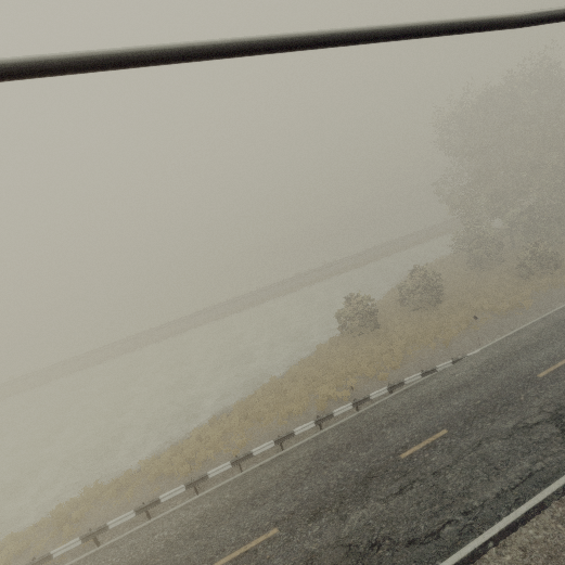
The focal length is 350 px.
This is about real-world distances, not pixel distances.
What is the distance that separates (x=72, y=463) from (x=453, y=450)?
21.5 m

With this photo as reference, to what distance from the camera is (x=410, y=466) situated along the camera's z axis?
40.0 ft

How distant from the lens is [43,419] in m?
29.3

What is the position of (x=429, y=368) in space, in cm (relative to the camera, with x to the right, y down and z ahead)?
(790, 467, 1849)

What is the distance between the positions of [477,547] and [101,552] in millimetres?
12953

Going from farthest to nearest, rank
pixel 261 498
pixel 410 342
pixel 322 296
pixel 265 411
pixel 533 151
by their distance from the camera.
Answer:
1. pixel 322 296
2. pixel 533 151
3. pixel 410 342
4. pixel 265 411
5. pixel 261 498

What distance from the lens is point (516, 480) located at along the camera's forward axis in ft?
34.9

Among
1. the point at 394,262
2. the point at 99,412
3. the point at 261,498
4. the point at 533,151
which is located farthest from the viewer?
the point at 394,262

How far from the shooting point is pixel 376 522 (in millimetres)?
10529

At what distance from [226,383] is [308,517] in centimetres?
1460

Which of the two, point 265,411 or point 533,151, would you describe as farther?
point 533,151

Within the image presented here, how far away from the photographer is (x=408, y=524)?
1020cm

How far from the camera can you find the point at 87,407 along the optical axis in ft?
94.9

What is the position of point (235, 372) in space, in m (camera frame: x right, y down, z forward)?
(-3.61, 7.04, 26.39)

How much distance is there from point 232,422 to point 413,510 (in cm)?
1044

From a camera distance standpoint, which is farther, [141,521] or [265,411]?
[265,411]

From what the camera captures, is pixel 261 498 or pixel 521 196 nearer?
pixel 261 498

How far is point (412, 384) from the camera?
17237 mm

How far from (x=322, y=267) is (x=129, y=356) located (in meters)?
28.1

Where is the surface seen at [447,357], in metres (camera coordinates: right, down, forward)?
(9.07, 4.20, 19.03)
